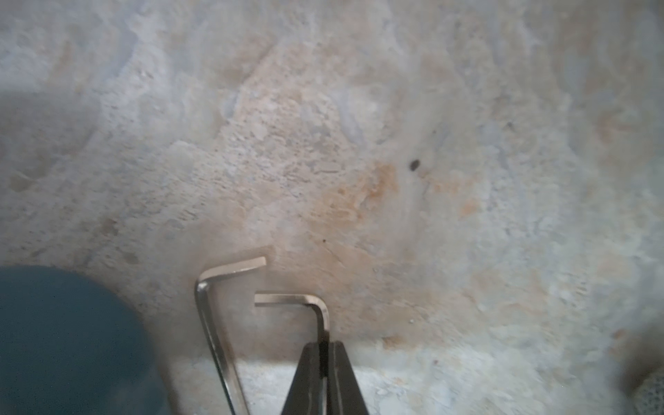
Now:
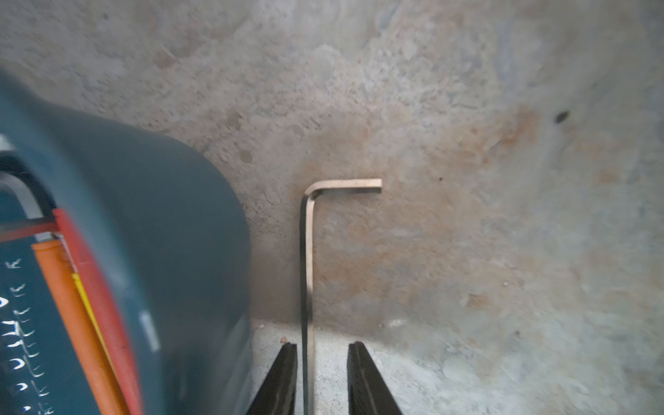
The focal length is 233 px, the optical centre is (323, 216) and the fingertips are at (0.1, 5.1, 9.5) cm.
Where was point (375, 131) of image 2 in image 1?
[250, 210]
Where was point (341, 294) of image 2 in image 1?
[263, 366]
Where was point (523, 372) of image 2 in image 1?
[452, 396]
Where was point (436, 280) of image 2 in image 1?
[348, 332]
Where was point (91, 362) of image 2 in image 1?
out of view
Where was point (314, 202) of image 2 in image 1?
[209, 289]
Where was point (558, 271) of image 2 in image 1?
[454, 299]
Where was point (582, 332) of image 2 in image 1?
[491, 347]
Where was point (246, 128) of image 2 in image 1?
[123, 231]
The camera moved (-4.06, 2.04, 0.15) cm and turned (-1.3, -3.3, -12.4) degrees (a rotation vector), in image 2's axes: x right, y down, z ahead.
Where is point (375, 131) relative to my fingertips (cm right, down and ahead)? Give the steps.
In image 1: (250, 210)
Lens distortion: small
Without the rotation = (250, 210) rotated by (1.3, 3.3, 12.4) degrees = (268, 191)
Disparity in x = 268 − 375 = -107 px
Pixels from centre = 268 − 323 = -55 px
Depth = (focal length × move right − pixels from centre × move ahead) ÷ disparity = (233 × (-4.06) − (-55) × 0.15) ÷ (-107) = (-945.98 − (-8.25)) ÷ (-107) = -937.73 ÷ (-107) = 8.8 cm
Right of the camera ≈ 2.0 cm
Down from the camera ≈ -3.0 cm
From the fingertips = (right, down, depth) − fingertips = (2.0, -3.0, 8.8) − (0.1, 5.1, 9.5) = (1.9, -8.1, -0.7) cm
Would closing now pinch that exact spot? no
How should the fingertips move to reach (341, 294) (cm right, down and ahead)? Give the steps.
In image 1: (263, 366)
Lens distortion: small
Without the rotation = (263, 366) rotated by (1.3, 3.3, 12.4) degrees = (249, 342)
Disparity in x = 249 − 341 = -92 px
Pixels from centre = 249 − 323 = -74 px
Depth = (focal length × move right − pixels from centre × move ahead) ÷ disparity = (233 × (-4.06) − (-74) × 0.15) ÷ (-92) = (-945.98 − (-11.1)) ÷ (-92) = -934.88 ÷ (-92) = 10.2 cm
Right of the camera ≈ 0.8 cm
Down from the camera ≈ 3.2 cm
From the fingertips = (right, down, depth) − fingertips = (0.8, 3.2, 10.2) − (0.1, 5.1, 9.5) = (0.7, -1.9, 0.7) cm
Would closing now pinch that exact spot? maybe
